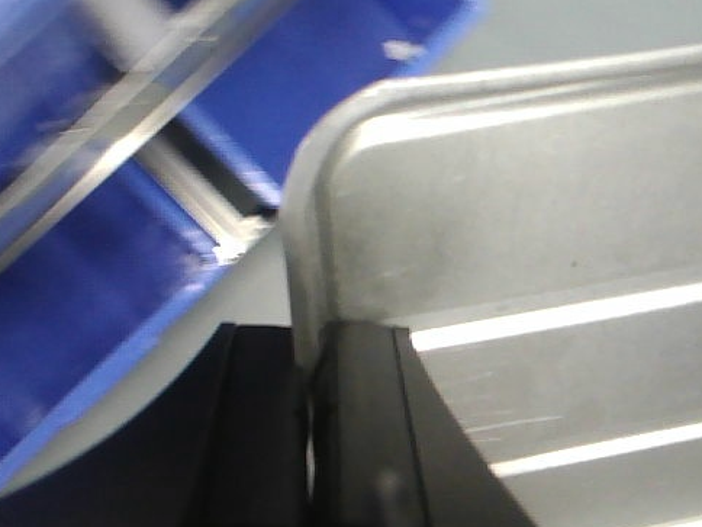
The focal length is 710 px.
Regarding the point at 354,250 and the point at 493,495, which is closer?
the point at 493,495

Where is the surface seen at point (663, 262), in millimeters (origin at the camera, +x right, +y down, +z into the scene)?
(67, -1, 161)

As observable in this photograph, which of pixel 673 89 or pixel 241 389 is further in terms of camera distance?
pixel 673 89

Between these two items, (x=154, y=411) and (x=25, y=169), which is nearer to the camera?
(x=154, y=411)

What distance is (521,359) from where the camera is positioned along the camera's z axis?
168 millimetres

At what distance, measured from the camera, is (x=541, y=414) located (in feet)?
0.60

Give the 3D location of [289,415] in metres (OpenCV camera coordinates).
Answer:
(-0.008, 0.020, 0.095)

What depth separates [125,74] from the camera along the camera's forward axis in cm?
34.1

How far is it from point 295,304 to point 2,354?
839 mm

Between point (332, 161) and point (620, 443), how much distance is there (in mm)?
119

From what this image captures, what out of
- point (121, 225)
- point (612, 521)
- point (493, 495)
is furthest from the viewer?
point (121, 225)

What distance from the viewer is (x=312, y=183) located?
0.12m

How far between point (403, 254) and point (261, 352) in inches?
1.62

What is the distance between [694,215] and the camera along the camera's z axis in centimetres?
15.5

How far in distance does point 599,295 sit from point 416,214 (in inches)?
2.01

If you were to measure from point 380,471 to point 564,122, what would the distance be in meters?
0.08

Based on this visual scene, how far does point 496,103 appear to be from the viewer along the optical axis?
0.429 feet

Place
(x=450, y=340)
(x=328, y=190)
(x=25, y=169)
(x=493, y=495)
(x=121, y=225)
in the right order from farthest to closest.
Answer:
(x=121, y=225)
(x=25, y=169)
(x=450, y=340)
(x=328, y=190)
(x=493, y=495)

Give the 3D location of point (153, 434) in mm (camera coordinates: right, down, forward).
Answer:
(-23, 20, 84)

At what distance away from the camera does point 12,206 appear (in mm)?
324

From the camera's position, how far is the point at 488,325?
15.9 cm

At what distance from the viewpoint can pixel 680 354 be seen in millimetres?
179

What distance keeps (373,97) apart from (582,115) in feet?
0.13
